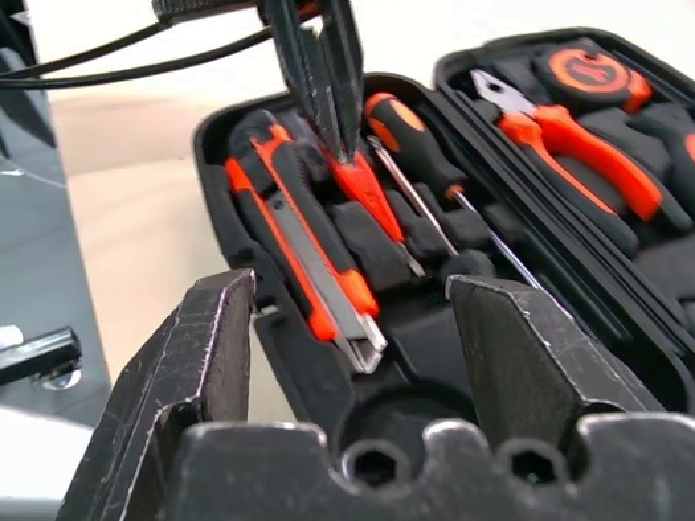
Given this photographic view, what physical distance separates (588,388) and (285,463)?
0.127 ft

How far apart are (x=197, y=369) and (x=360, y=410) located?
0.443ft

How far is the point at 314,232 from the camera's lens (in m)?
0.24

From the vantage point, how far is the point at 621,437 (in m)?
0.07

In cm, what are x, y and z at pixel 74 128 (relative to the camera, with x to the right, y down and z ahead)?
(-16.9, -8.2, 31.9)

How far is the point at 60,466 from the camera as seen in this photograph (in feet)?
1.17

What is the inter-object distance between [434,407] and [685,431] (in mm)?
135

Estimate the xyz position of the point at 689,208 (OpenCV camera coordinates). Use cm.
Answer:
(16.5, -2.5, 26.3)

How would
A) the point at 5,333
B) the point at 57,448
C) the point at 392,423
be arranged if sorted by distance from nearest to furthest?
the point at 392,423 → the point at 57,448 → the point at 5,333

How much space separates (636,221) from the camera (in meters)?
0.26

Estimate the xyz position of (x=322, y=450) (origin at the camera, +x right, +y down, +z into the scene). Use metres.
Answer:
(-0.003, 0.023, 0.065)

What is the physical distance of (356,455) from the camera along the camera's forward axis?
0.217 ft

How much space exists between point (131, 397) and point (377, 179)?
0.22 m

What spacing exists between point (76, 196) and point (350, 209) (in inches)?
6.08

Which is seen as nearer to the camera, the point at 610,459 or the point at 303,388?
the point at 610,459

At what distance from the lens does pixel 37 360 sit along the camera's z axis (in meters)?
0.90

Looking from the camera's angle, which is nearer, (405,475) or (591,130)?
(405,475)

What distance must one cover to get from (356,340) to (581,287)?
100mm

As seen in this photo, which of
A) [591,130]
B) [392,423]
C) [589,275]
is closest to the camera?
[392,423]

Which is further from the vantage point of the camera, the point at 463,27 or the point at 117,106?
the point at 463,27

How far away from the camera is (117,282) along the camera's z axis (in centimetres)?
24.8

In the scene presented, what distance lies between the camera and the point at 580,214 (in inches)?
9.73

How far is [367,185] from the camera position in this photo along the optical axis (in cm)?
26.3
